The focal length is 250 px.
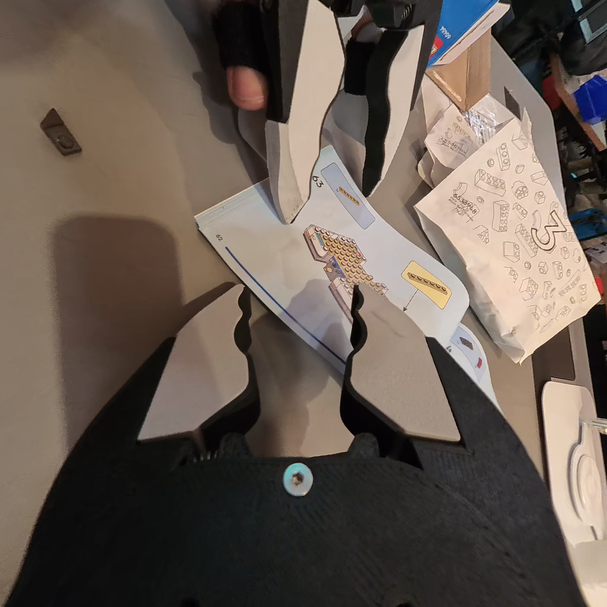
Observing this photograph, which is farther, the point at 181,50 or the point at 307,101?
the point at 181,50

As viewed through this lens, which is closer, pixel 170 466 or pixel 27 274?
pixel 170 466

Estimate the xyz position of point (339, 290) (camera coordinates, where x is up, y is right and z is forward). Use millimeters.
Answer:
(9, 23, 164)

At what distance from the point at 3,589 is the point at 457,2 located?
1.523 feet

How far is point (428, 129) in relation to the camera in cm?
27.1

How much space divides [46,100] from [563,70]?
2449 mm

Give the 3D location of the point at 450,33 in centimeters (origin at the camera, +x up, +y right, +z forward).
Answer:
(26.4, 14.4, 24.9)

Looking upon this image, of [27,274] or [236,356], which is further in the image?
[27,274]

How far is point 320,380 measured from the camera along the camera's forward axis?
162 mm

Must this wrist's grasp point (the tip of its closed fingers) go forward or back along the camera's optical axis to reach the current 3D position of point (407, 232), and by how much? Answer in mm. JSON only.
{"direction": "forward", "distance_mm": 84}

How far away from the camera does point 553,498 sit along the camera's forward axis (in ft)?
0.887

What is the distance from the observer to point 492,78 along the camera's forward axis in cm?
38.3

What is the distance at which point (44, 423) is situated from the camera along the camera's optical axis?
0.099 m

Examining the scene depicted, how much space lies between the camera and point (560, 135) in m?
3.129

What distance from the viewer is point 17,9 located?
0.115m

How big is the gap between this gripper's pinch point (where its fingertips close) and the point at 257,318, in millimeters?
31

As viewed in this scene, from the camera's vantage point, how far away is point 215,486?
4.9 centimetres

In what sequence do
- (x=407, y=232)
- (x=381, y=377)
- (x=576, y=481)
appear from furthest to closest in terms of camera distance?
(x=576, y=481)
(x=407, y=232)
(x=381, y=377)

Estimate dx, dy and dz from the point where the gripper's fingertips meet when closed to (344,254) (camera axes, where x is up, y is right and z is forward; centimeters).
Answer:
(2.5, 2.9, 3.2)

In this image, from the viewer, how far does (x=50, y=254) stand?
4.26 inches

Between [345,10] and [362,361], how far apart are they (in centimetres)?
14.4

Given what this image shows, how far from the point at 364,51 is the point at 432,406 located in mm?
193

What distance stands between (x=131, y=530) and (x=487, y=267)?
26.5 centimetres

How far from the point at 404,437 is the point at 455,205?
223 mm

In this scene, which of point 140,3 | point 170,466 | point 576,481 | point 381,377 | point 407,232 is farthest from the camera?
point 576,481

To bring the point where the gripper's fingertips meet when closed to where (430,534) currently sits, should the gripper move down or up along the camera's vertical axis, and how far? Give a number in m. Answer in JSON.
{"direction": "down", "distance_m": 0.048}

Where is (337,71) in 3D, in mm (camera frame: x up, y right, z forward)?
(106, 15, 116)
